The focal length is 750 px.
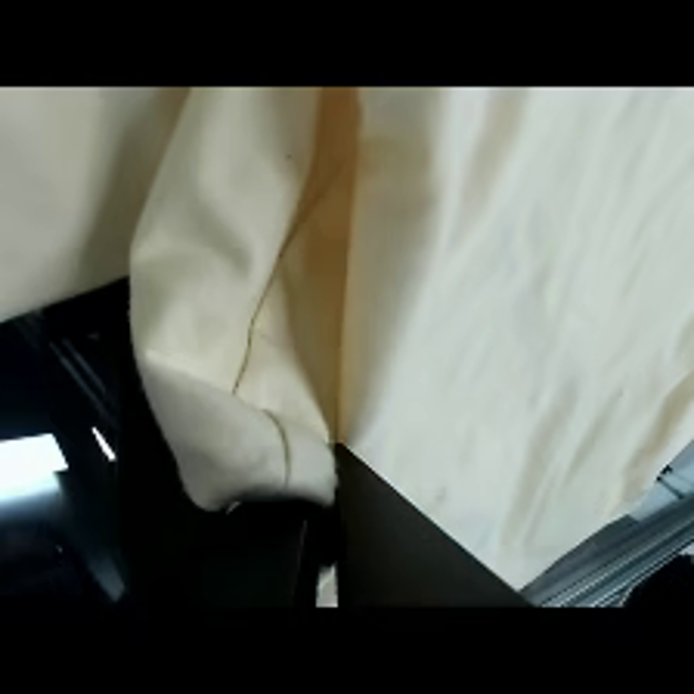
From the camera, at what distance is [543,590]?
0.497 m

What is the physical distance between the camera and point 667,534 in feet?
2.088

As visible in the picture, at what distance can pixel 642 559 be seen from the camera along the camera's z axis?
1.960 ft

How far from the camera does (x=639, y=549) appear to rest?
1.965 ft

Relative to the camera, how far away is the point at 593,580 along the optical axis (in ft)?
1.781
